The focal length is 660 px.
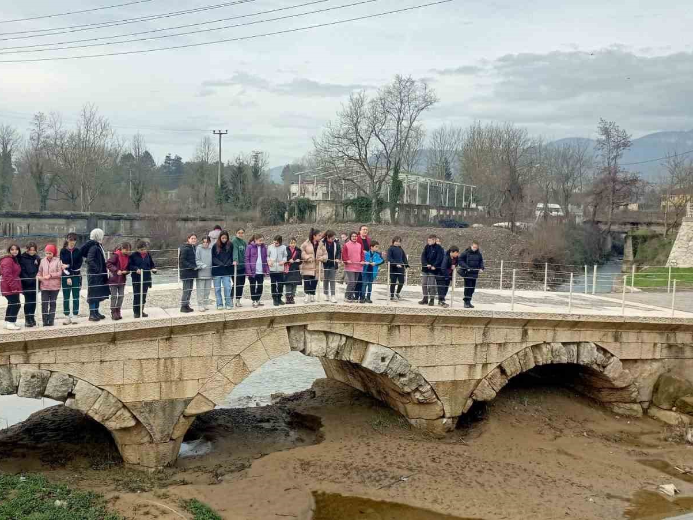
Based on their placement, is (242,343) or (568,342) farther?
(568,342)

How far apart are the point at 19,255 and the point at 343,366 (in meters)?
8.47

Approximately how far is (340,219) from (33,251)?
126ft

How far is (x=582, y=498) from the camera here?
37.0 ft

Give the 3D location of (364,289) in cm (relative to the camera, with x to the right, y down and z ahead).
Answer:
(36, 57, 1294)

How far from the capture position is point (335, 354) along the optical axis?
12.5 meters

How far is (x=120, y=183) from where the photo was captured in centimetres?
6542

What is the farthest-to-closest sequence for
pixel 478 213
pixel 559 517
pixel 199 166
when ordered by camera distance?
pixel 199 166 → pixel 478 213 → pixel 559 517

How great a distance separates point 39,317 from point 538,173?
61.6 m

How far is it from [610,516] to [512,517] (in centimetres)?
160

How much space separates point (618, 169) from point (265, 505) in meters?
49.1

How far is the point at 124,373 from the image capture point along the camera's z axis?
34.5ft

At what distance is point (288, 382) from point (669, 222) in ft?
125

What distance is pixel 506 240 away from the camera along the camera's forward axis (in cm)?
4047

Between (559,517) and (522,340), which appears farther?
(522,340)

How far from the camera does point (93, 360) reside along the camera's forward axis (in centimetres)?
1021

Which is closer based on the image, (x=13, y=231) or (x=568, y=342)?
(x=568, y=342)

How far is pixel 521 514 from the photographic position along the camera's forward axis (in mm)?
10665

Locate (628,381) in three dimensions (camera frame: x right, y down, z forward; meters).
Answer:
(6.13, 2.65, 14.66)

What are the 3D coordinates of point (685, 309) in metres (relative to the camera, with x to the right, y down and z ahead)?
(8.42, 1.23, 16.85)

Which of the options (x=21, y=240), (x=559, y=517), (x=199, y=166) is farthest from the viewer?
(x=199, y=166)

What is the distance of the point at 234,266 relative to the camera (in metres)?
11.7

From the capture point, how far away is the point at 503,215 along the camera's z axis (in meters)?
50.5
